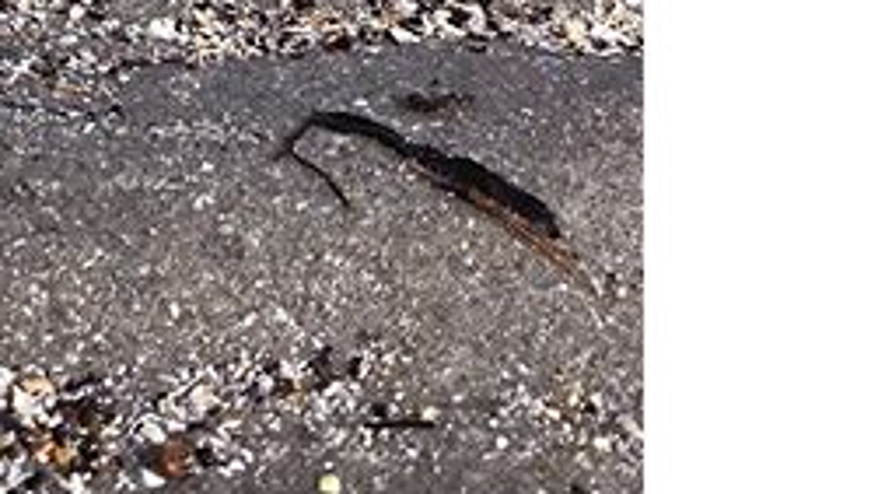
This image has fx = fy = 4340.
**Estimate depth: the dark seaweed piece at (449,183).**
~1.88 metres.

